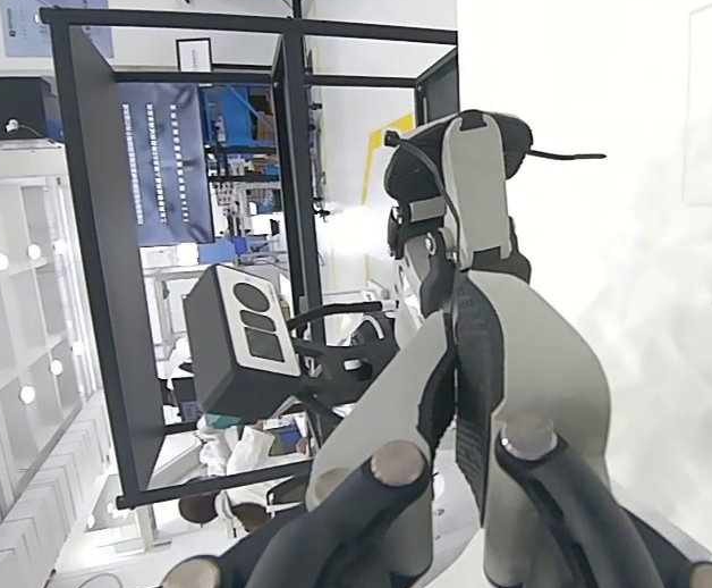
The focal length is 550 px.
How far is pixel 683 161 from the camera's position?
294mm

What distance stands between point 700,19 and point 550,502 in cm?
31.4

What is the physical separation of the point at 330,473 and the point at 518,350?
3.8cm

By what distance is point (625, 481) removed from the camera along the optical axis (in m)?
0.382

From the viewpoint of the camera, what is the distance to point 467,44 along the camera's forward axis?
58.6cm

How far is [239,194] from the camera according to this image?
4.738 m

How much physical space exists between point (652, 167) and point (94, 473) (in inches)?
216.15

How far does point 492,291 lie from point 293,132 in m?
0.983

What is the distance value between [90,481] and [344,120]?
11.632 feet

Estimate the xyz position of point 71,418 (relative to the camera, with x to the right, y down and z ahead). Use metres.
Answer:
(-2.458, 1.138, 5.406)

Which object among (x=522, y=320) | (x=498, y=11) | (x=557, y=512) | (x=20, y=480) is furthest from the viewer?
(x=20, y=480)

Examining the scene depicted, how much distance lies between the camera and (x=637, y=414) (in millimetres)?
359

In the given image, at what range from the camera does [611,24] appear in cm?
34.7

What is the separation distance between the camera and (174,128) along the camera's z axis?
4624 mm

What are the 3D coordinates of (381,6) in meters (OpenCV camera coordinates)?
(0.124, -1.557, 3.004)

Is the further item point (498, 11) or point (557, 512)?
point (498, 11)

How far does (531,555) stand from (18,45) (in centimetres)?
480.6

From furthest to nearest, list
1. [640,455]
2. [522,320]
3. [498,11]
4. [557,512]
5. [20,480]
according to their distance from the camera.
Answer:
1. [20,480]
2. [498,11]
3. [640,455]
4. [522,320]
5. [557,512]

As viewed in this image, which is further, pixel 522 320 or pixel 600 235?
pixel 600 235

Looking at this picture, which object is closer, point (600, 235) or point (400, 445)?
point (400, 445)

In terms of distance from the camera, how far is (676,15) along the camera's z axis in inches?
11.30

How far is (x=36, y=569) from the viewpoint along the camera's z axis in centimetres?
404.4

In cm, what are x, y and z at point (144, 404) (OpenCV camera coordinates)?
(-38.0, 21.4, 110.6)
